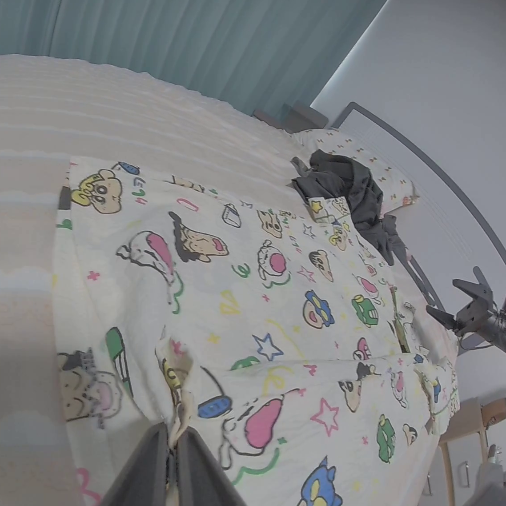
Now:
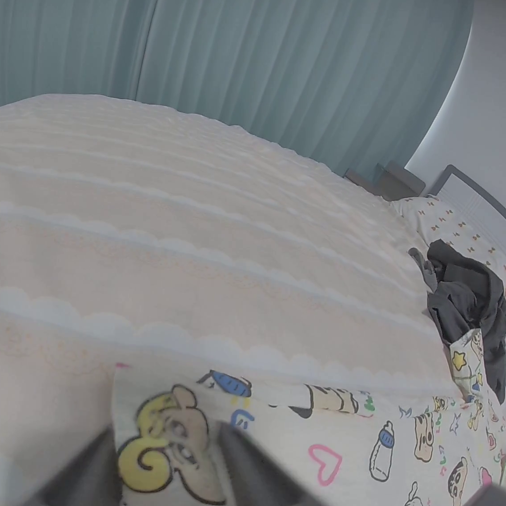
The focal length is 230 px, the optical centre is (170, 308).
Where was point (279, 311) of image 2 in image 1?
[153, 157]
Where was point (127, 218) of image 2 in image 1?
[62, 124]
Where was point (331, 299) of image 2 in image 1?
[192, 159]
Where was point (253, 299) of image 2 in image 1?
[137, 152]
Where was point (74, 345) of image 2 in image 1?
[45, 161]
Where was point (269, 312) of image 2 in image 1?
[146, 157]
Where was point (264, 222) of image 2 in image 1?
[151, 127]
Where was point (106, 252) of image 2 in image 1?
[53, 136]
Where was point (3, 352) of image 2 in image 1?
[10, 165]
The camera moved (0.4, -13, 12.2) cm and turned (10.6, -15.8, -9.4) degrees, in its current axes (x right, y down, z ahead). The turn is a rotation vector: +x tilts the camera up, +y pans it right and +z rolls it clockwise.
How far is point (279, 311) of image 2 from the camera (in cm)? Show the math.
In image 1: (153, 157)
Lens distortion: too large to triangulate
Estimated depth ≈ 14.5 cm
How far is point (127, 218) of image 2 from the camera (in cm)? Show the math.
In image 1: (62, 124)
Lens distortion: too large to triangulate
Estimated depth ≈ 17.0 cm
